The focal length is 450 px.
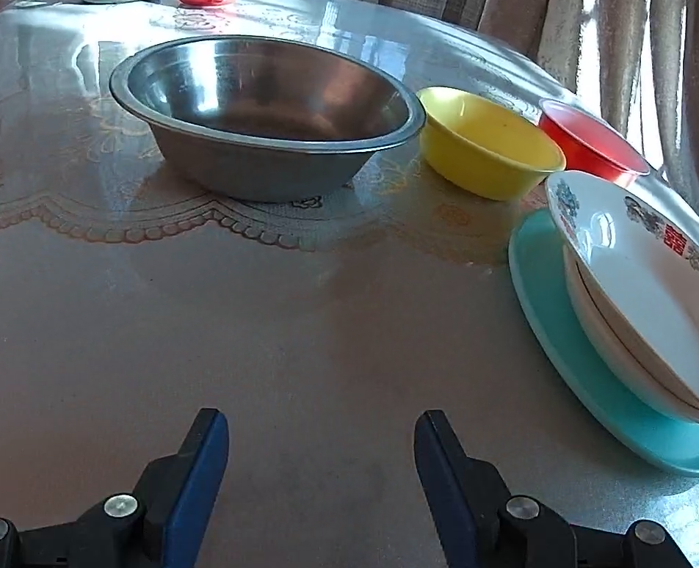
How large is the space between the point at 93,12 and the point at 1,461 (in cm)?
59.9

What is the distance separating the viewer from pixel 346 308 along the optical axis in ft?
0.639

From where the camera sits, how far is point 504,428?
0.171m

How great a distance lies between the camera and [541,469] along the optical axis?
0.161m

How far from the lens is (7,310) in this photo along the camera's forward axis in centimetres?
14.7

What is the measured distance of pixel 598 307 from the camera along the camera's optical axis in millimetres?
169

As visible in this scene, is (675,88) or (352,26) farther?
(675,88)

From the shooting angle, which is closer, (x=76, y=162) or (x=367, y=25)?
(x=76, y=162)

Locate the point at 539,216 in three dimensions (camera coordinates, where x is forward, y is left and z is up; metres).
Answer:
(0.274, -0.124, 0.045)

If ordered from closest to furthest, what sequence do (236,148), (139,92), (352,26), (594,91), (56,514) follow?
(56,514)
(236,148)
(139,92)
(352,26)
(594,91)

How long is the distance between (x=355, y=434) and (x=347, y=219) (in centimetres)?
12.3

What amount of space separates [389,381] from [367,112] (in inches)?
7.02

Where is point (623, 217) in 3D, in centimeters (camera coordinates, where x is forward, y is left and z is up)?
(26.2, -18.5, 4.6)

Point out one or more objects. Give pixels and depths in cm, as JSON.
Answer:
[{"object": "steel bowl", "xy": [265, 109], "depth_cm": 28.8}]

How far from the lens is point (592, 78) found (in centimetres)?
87.7

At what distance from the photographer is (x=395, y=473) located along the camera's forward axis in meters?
0.147

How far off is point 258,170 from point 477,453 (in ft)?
0.496

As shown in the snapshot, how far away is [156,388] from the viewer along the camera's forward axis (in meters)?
0.145
